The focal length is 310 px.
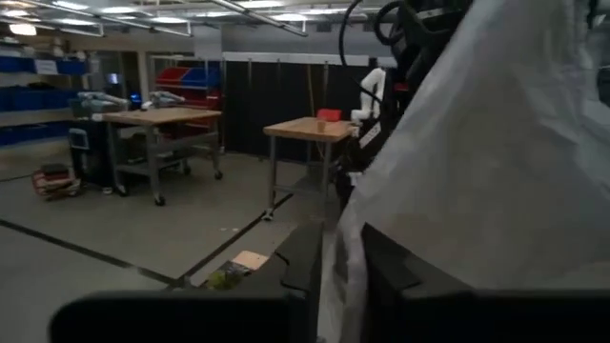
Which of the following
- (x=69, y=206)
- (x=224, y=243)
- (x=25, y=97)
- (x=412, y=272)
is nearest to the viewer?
(x=412, y=272)

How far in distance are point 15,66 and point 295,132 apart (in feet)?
15.286

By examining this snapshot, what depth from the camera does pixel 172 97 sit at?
4.660 meters

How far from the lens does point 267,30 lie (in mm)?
5157

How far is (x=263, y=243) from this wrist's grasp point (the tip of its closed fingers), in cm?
287.8

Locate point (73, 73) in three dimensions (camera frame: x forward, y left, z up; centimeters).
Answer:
(500.8, 383.2, 165.2)

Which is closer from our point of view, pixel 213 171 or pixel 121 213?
pixel 121 213

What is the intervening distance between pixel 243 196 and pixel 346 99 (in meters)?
2.231

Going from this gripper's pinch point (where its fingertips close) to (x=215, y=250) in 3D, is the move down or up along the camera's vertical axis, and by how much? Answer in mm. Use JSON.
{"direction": "down", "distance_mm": 660}

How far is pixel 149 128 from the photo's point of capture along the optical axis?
336.5cm

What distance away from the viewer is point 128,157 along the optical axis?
3.788 m

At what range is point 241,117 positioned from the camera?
5339mm

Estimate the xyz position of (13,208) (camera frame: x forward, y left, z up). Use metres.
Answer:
(3.336, 3.206, -0.370)

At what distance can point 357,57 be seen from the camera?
497.3cm

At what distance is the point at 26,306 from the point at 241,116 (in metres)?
3.873

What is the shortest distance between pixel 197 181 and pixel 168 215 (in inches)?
43.64

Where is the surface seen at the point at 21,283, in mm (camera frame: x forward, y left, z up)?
(2229, 2084, -796)

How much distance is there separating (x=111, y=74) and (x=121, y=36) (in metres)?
0.706

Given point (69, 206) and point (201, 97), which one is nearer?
point (69, 206)

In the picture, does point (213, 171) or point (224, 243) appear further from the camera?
point (213, 171)

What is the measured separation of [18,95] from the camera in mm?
4528

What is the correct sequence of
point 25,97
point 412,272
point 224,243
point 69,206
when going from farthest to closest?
point 25,97 → point 69,206 → point 224,243 → point 412,272

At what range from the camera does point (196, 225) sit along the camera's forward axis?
317.4cm

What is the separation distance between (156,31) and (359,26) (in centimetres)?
352.2

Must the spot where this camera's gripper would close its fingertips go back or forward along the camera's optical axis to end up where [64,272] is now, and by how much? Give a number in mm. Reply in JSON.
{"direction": "forward", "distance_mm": 2266}

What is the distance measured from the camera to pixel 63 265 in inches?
96.53

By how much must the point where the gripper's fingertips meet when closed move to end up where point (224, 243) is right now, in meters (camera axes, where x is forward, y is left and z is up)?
(2.763, 0.781, -0.625)
